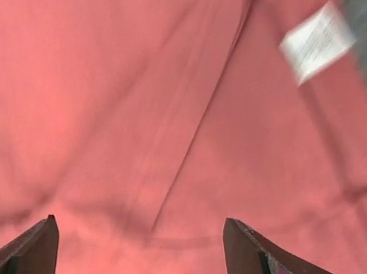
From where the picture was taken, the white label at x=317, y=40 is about 21.2 cm away.
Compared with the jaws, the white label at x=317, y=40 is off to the right.
